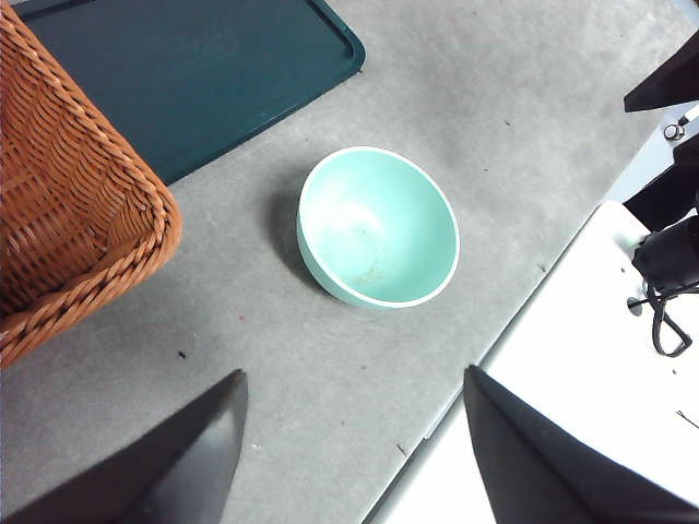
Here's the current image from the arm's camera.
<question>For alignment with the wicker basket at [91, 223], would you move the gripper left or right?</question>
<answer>Left.</answer>
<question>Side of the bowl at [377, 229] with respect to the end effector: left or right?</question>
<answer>Right.</answer>
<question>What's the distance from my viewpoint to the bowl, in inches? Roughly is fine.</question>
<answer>16 inches.</answer>
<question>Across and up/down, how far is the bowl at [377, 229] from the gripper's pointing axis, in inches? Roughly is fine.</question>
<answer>Right: 1 inch, down: 2 inches.</answer>
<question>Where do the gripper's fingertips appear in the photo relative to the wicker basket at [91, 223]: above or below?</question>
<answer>The gripper's fingertips appear below the wicker basket at [91, 223] in the photo.</answer>
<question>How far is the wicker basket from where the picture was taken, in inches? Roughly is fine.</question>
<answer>12 inches.</answer>
